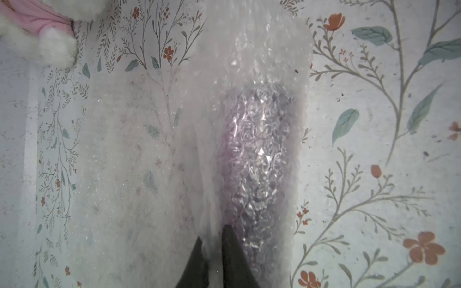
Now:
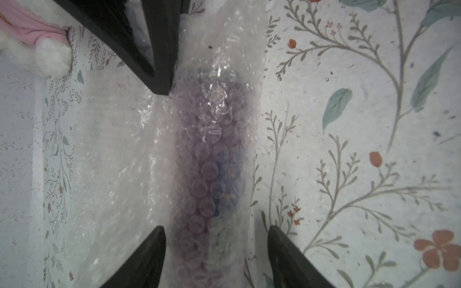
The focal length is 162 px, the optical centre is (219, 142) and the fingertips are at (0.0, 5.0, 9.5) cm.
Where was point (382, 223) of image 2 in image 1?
[378, 224]
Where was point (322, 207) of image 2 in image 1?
[328, 210]
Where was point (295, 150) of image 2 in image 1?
[306, 159]
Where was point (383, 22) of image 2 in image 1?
[388, 56]
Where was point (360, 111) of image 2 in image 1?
[365, 129]
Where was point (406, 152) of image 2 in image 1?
[401, 167]
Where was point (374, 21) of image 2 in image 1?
[381, 54]
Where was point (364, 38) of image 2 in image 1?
[371, 67]
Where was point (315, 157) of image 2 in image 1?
[324, 166]
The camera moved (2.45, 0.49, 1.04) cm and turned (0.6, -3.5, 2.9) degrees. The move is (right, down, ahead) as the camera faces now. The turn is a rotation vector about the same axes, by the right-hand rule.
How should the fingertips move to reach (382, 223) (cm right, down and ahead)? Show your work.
Match in image 1: (378, 224)
Lens distortion: small
Without the rotation = (378, 224) rotated by (-0.6, 3.5, -2.9) degrees = (404, 223)
Parallax in x = 404 - 382 = 22 px
Pixels from centre = 404 - 219 = 185 px
Depth = (focal length × move right - pixels from centre × move ahead) / parallax = (162 × 2.45 - 185 × 1.04) / 22 = (396.9 - 192.4) / 22 = 204.5 / 22 = 9.3 cm
Right of the camera ≈ 9.5 cm
Down from the camera ≈ 4.3 cm
From the fingertips = (right, down, depth) - fingertips = (9.5, 4.3, 9.3) - (0.0, 5.0, 9.5) = (9.5, -0.7, -0.2) cm
Would closing now pinch that exact spot? no
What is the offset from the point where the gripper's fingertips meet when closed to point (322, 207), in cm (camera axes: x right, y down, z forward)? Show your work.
Match in image 1: (328, 210)
Lens distortion: small
Without the rotation = (328, 210) rotated by (-0.6, 3.5, -2.9) degrees = (347, 209)
Parallax in x = 347 - 322 = 25 px
Pixels from centre = 347 - 219 = 128 px
Depth = (focal length × move right - pixels from centre × move ahead) / parallax = (162 × 2.45 - 128 × 1.04) / 25 = (396.9 - 133.12) / 25 = 263.78 / 25 = 10.6 cm
Right of the camera ≈ 6.8 cm
Down from the camera ≈ 4.0 cm
From the fingertips = (right, down, depth) - fingertips = (6.8, 4.0, 10.6) - (0.0, 5.0, 9.5) = (6.8, -1.0, 1.1) cm
Would closing now pinch that exact spot? no
